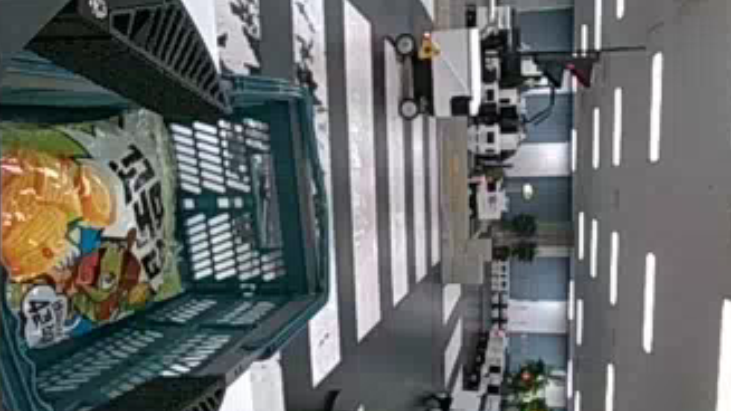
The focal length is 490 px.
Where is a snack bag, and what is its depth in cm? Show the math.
Pixel: (86, 175)
Edges: (82, 127), (94, 329)
Apparent span = √((94 − 82)² + (329 − 127)²) = 202 px
Physical span ≈ 14.5 cm
Distance from the camera = focal length × physical span / apparent span = 490 × 14.5 / 202 = 35.2 cm
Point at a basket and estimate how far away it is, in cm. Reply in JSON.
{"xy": [251, 211], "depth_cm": 45.8}
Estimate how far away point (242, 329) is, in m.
0.394
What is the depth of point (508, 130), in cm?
951.3
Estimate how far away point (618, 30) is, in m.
7.778
